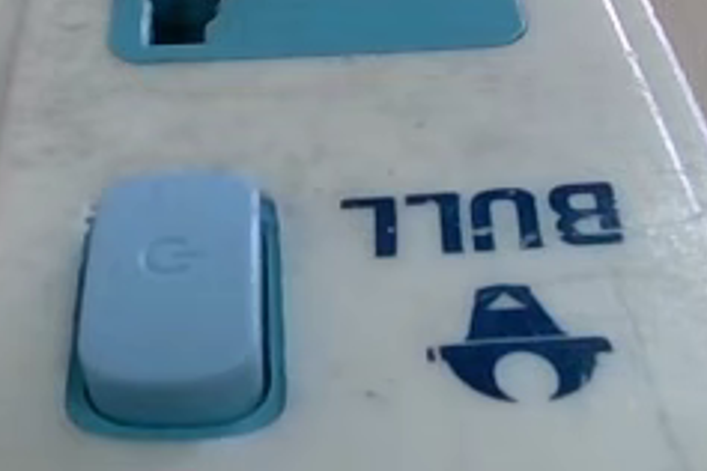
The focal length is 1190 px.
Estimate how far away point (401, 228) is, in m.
0.076
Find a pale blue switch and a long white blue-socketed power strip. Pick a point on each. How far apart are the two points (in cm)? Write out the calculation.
Pale blue switch: pixel (174, 257), depth ≈ 7.1 cm
Long white blue-socketed power strip: pixel (371, 445), depth ≈ 6.5 cm
Gap in the image plane ≈ 1.5 cm
Depth gap = 7.1 - 6.5 = 0.6 cm
Straight-line distance = √(gap in the image plane² + depth gap²) = √(1.5² + 0.6²) = 1.6 cm
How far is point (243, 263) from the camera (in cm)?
7.0
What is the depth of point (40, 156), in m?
0.083
